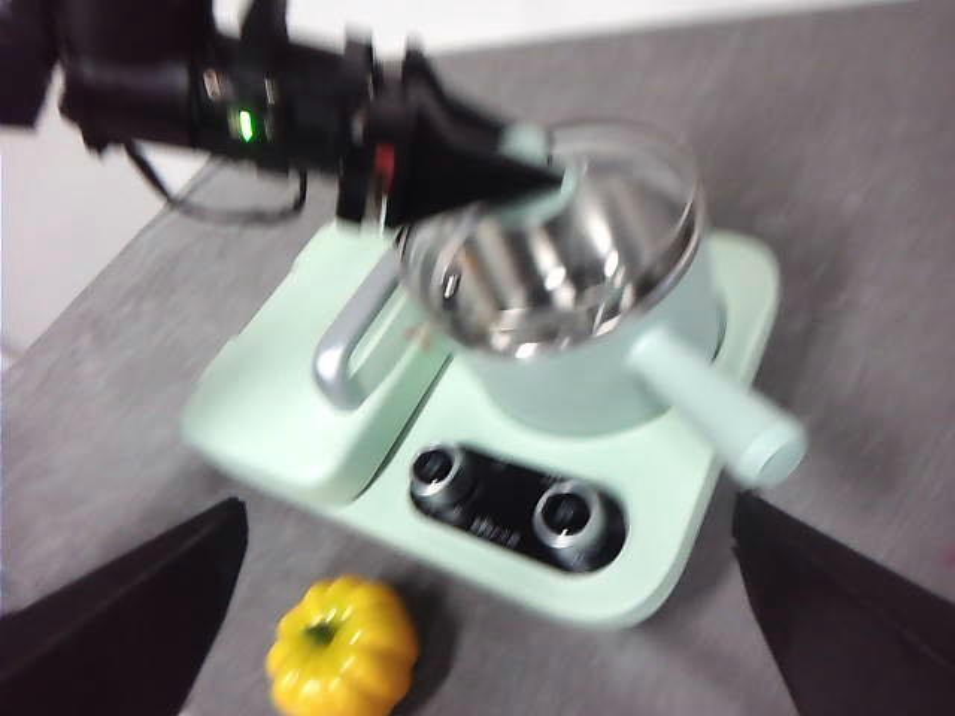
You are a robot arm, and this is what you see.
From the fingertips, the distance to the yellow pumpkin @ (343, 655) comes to 0.277 m.
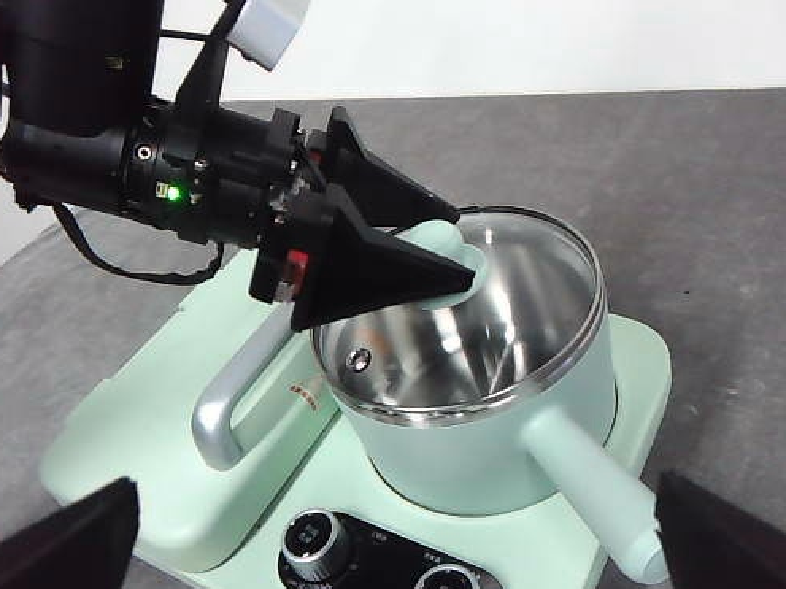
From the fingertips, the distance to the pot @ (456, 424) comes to 0.208 m.
